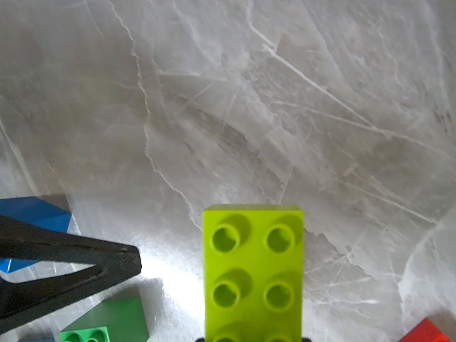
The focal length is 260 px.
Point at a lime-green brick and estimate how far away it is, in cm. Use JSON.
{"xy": [253, 237], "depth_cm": 8.0}
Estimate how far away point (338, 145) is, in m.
0.167
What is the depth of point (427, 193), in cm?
16.6
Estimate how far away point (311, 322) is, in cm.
18.2
